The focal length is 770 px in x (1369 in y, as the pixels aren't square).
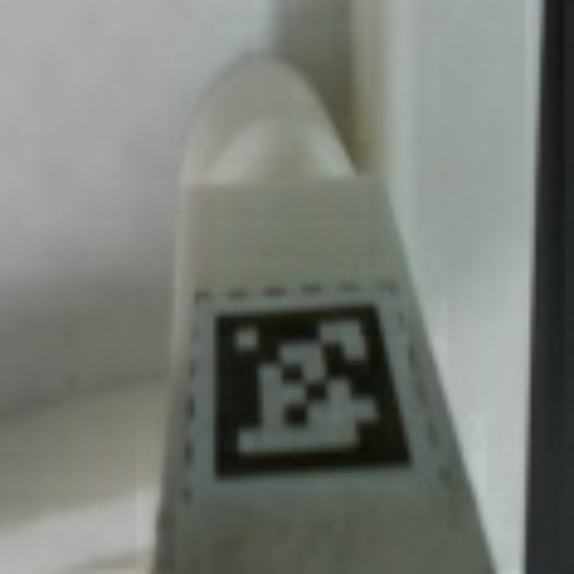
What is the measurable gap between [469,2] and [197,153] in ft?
0.167

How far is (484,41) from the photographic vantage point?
0.129 m

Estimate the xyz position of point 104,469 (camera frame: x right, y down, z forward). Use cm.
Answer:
(-3.4, 1.9, 14.1)

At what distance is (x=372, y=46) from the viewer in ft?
0.445

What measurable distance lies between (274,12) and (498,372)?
5.7 cm

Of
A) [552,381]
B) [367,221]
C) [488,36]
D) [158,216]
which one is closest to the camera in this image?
[367,221]

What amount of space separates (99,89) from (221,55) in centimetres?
2.4

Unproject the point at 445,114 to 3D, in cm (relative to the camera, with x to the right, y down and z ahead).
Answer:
(2.7, -1.6, 13.1)

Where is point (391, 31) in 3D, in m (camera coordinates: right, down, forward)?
(0.017, -0.024, 0.126)

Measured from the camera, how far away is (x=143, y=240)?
6.03 inches

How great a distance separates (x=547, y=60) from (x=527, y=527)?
0.209ft

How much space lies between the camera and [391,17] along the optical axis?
126 mm

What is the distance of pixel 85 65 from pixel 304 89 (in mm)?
42

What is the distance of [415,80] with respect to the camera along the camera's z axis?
0.129m

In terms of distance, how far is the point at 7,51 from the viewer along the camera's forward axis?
142 millimetres

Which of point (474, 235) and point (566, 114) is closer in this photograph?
point (474, 235)

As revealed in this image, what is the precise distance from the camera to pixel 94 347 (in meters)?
0.156

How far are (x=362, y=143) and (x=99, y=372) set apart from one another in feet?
0.196

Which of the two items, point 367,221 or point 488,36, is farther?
point 488,36

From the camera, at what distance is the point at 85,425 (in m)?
0.151

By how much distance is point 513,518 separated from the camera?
0.494ft

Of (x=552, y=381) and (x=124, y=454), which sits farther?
(x=552, y=381)

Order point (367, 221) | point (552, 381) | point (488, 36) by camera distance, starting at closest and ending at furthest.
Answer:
point (367, 221) → point (488, 36) → point (552, 381)
